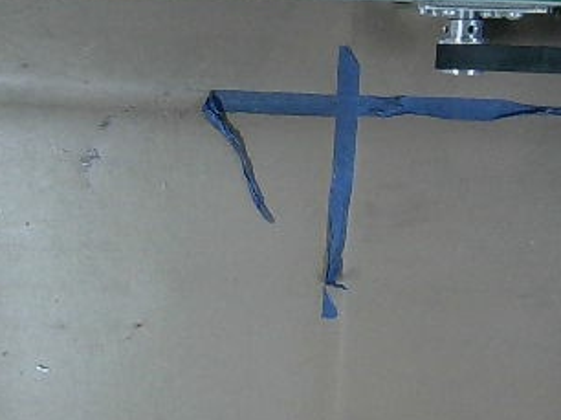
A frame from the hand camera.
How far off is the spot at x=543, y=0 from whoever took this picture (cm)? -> 31.1 cm
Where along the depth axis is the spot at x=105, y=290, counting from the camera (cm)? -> 41.0 cm
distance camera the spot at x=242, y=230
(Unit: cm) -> 40.4 cm
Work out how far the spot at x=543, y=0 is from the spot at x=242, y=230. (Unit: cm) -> 16.9 cm
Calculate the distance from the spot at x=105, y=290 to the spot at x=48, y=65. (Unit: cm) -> 11.0 cm
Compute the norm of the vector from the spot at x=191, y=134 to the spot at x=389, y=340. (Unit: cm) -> 13.7 cm
